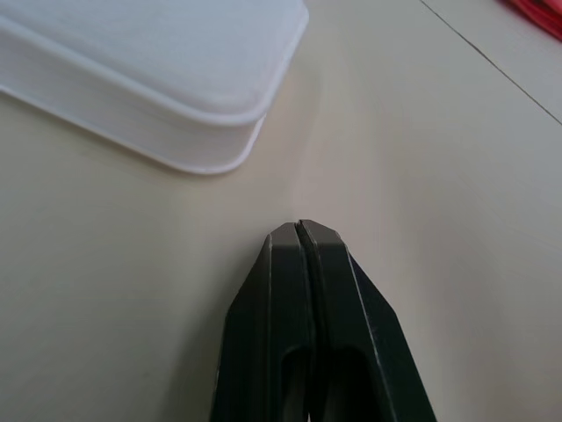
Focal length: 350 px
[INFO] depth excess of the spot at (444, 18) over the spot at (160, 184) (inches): 6.6
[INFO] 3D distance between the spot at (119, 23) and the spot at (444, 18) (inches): 10.4
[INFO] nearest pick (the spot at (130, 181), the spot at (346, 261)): spot at (346, 261)
